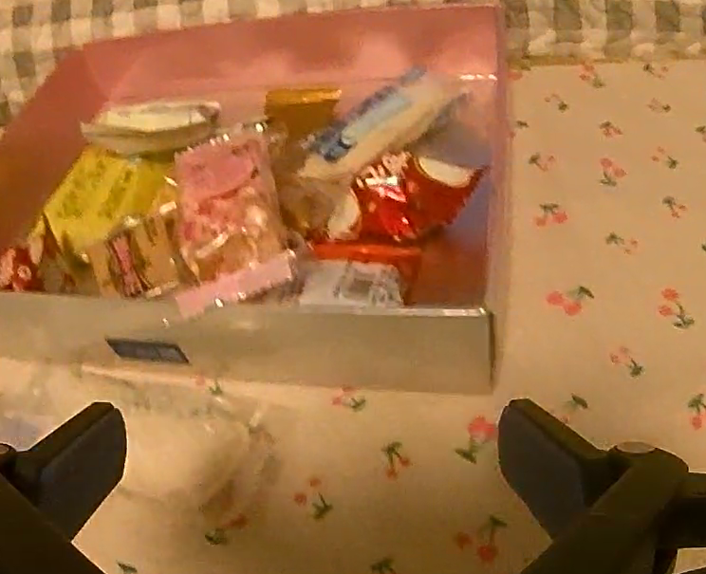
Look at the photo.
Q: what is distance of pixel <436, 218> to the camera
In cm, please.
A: Along the camera's viewing axis, pixel <436, 218> is 26.7 cm out.
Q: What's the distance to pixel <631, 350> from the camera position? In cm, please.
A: The distance from the camera to pixel <631, 350> is 24.3 cm.
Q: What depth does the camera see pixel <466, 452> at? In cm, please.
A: Relative to the camera, pixel <466, 452> sits at a depth of 22.9 cm.
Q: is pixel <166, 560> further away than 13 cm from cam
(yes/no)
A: Yes.
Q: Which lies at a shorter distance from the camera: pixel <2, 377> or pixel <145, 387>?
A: Between pixel <2, 377> and pixel <145, 387>, the lens is nearest to pixel <145, 387>.
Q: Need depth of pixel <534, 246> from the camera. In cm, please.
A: From the look of it, pixel <534, 246> is 28.4 cm from the camera.
